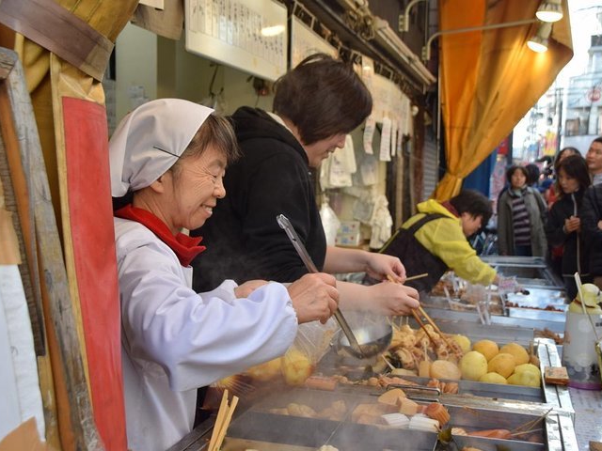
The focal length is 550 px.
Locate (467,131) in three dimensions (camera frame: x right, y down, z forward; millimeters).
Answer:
(2607, -1476, 8474)

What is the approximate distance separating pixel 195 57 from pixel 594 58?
477 inches

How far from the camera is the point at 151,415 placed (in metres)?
1.58

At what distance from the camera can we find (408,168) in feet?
31.1

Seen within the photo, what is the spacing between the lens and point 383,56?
6.87 metres

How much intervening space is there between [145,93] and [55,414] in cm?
444

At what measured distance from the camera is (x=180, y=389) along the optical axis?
1.31 m

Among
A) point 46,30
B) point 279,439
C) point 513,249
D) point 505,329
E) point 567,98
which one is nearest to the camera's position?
point 46,30

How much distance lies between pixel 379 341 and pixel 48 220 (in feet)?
6.63

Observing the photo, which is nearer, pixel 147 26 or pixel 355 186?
pixel 147 26

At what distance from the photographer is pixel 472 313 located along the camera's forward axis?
3.88 meters

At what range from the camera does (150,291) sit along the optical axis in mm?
1342

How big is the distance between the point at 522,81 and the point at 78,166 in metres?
7.92

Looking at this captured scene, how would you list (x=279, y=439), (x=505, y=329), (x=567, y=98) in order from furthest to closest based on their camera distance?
(x=567, y=98), (x=505, y=329), (x=279, y=439)

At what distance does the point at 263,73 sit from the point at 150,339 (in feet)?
7.75

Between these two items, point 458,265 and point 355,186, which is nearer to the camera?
point 458,265

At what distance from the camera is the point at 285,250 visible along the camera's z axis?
220cm

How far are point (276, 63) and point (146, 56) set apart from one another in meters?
2.02

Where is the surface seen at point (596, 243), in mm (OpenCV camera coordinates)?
(2829, 175, 5159)

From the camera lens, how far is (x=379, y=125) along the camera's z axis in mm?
7171

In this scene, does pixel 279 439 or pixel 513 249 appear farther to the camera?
pixel 513 249

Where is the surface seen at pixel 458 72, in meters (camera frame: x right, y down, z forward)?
(2.49, -2.42, 8.59)

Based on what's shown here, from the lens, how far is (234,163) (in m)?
2.31
